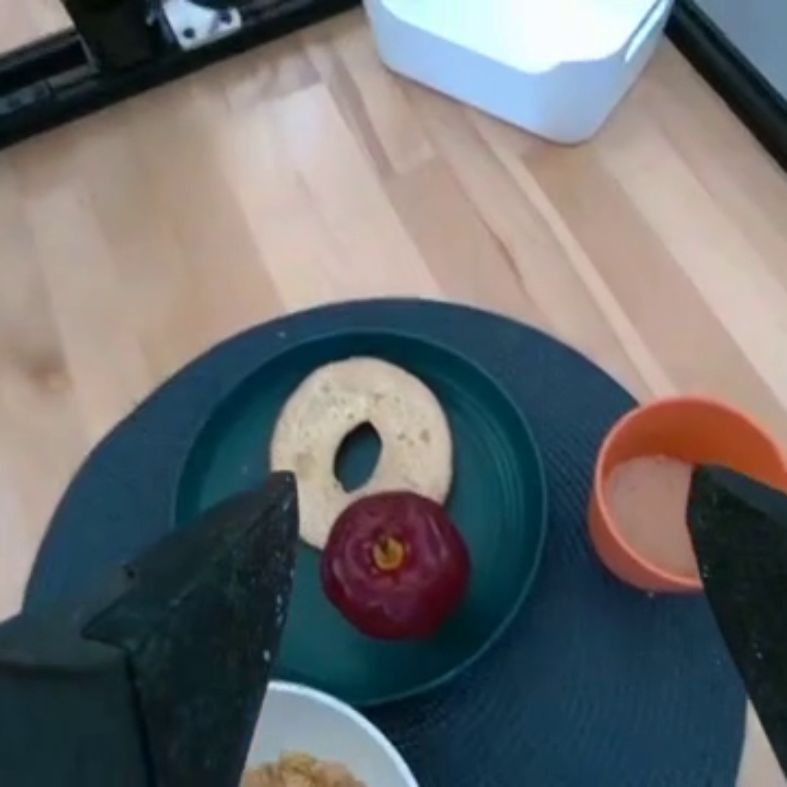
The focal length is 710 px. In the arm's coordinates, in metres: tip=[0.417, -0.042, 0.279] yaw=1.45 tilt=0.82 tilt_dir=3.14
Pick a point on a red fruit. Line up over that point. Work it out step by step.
Red fruit: pixel (398, 549)
Going straight down, the gripper lands at: (507, 664)
Offset right in the image ≈ -0.044 m
Offset up in the image ≈ 0.039 m
Image right, in the arm's axes = (cos(yaw), sin(yaw)) = (cos(1.45), sin(1.45)) = (0.121, 0.993)
Image up, in the arm's axes = (-sin(yaw), cos(yaw)) = (-0.993, 0.121)
Move = offset right × image right + offset up × image up = -0.044 × (0.121, 0.993) + 0.039 × (-0.993, 0.121) = (-0.044, -0.039) m
New position = tip + move = (0.417, -0.042) + (-0.044, -0.039) = (0.373, -0.081) m
Distance to move = √((-0.044)² + (-0.039)²) = 0.059 m
Lined up already (within 0.02 m)? 0.059 ≥ 0.02, so no
